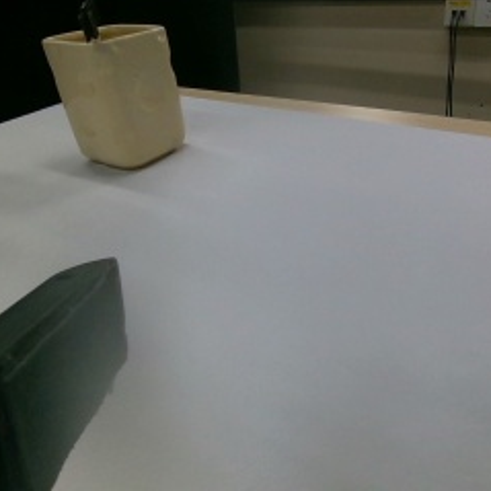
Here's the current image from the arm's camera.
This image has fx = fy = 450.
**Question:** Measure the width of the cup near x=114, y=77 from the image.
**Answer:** around 9.6 centimeters

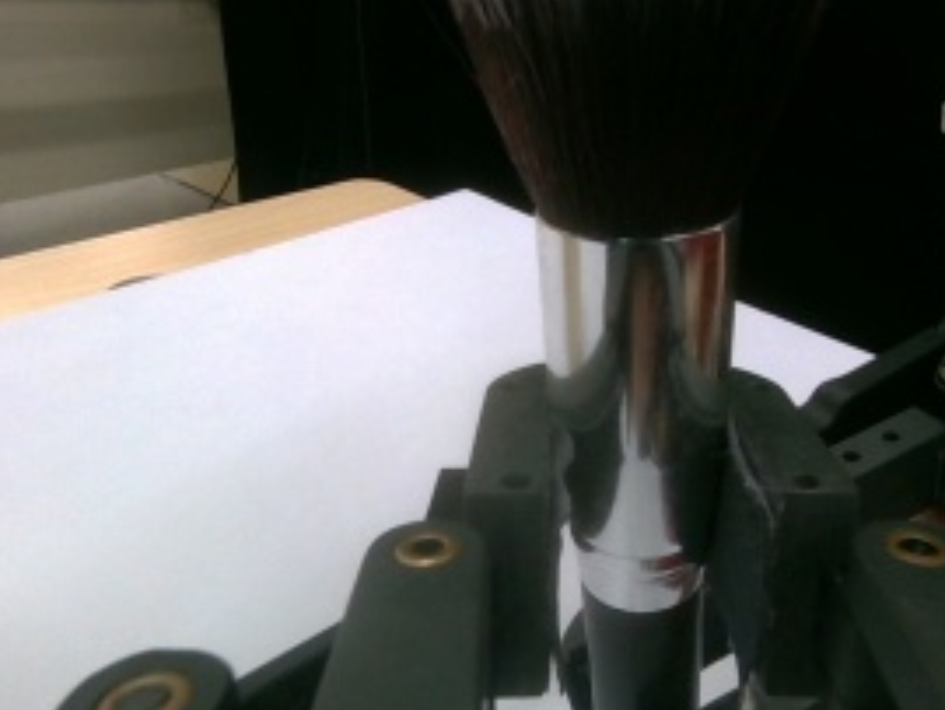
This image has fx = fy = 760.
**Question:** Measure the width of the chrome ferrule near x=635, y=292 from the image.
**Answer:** around 1.9 centimeters

